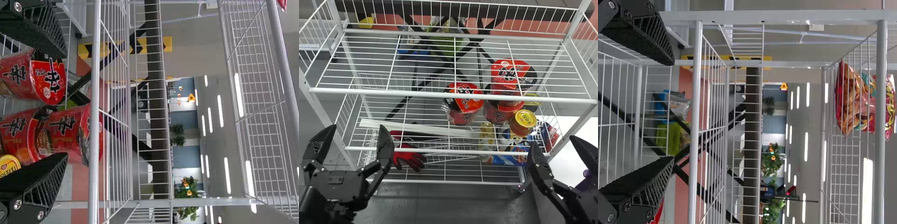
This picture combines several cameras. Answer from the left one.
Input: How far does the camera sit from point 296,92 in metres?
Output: 2.3 m
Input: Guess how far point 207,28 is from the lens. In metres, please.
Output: 1.7 m
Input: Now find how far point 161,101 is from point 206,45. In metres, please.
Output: 1.3 m
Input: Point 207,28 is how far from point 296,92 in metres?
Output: 1.4 m
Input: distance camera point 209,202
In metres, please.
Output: 0.5 m
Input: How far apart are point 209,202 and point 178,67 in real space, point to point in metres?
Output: 1.8 m
